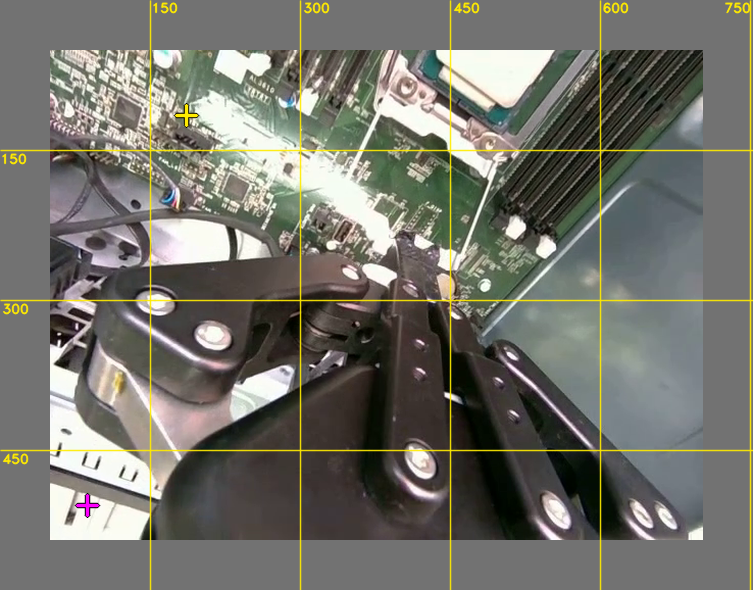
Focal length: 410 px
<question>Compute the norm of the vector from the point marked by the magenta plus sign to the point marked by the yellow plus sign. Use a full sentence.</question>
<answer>From the point marked by the magenta plus sign to the point marked by the yellow plus sign it is 45.8cm.</answer>
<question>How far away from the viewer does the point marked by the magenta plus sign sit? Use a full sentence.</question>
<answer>From the viewpoint of this photo, the point marked by the magenta plus sign is 43.6cm away.</answer>
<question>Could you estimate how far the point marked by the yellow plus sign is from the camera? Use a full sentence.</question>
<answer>The point marked by the yellow plus sign is at a depth of 19.1cm.</answer>
